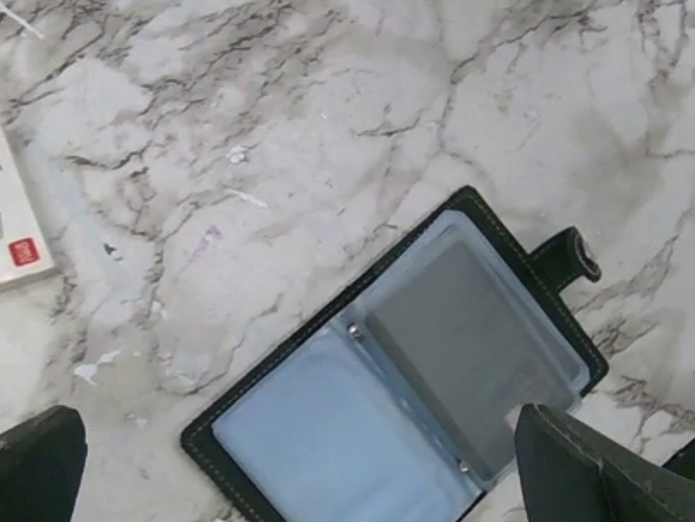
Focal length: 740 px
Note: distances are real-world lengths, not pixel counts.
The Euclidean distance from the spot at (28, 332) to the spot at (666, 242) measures 274 mm.
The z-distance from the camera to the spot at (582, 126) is 336 mm.
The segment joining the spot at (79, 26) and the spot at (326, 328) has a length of 147 mm.
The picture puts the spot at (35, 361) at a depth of 267 mm.
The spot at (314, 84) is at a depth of 306 mm.
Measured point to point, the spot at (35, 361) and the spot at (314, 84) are 152 mm apart.
